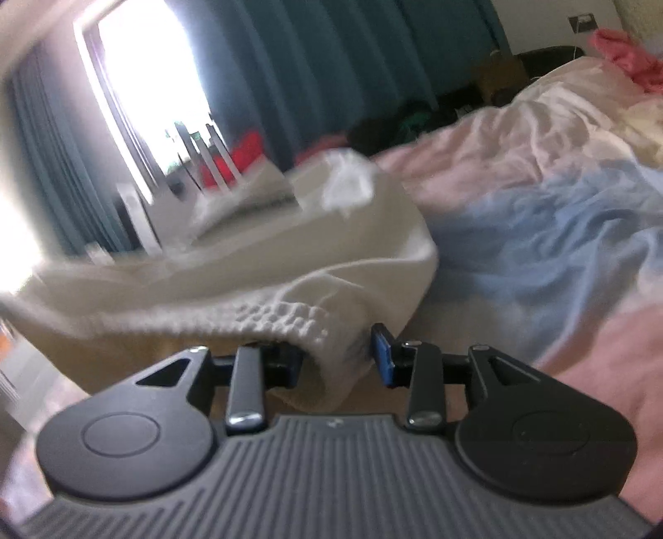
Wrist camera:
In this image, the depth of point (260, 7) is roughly 3.7 feet.
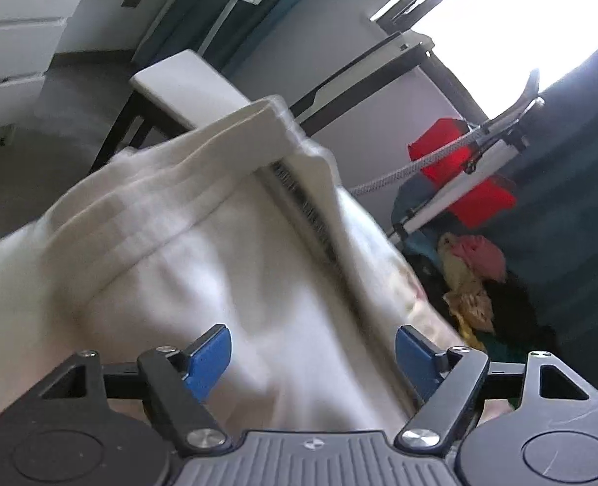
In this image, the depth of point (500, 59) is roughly 4.1 feet.
